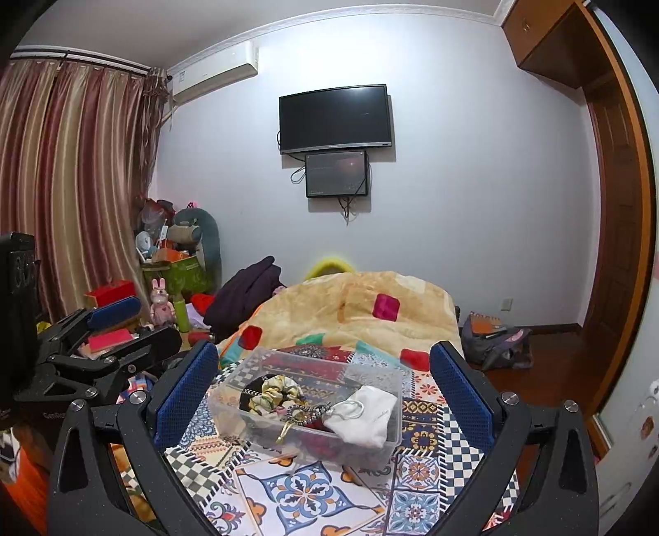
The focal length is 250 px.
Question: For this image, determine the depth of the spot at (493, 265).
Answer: Estimated at 144.5 centimetres.

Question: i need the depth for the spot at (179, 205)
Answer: That's 195.1 centimetres.

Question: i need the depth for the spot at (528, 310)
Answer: Somewhere near 143.5 centimetres.

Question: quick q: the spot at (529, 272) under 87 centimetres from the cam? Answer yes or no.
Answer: No.

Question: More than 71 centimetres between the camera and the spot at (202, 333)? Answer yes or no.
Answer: Yes.

